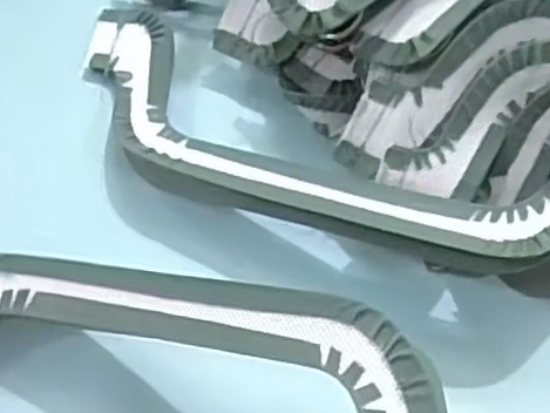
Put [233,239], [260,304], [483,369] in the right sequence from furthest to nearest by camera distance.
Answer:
[233,239], [483,369], [260,304]

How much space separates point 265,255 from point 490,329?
101 millimetres

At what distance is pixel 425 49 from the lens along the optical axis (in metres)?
0.316

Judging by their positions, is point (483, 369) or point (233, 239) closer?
point (483, 369)

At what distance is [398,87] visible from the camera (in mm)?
322

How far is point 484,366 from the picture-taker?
1.011 feet

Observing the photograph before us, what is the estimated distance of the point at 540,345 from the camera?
312mm

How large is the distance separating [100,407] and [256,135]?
14.1 centimetres

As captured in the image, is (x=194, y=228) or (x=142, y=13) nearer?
(x=194, y=228)

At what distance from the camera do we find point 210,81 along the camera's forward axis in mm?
382

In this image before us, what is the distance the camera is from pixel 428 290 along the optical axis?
0.323 m

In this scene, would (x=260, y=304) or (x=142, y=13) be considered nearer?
(x=260, y=304)

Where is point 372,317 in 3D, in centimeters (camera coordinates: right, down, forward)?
(2.9, 3.3, 23.0)

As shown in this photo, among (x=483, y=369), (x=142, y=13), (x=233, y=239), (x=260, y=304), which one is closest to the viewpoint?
(x=260, y=304)

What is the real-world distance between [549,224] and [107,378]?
18.1 centimetres

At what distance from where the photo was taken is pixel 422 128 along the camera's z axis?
0.316 metres

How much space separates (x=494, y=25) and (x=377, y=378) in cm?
15.7

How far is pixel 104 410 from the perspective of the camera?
0.301 metres

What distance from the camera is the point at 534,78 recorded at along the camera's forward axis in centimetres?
30.5

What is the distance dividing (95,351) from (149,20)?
0.168 meters

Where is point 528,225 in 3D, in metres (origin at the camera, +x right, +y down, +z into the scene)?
(0.097, 0.007, 0.293)

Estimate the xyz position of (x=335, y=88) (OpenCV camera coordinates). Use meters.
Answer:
(0.028, -0.052, 0.357)
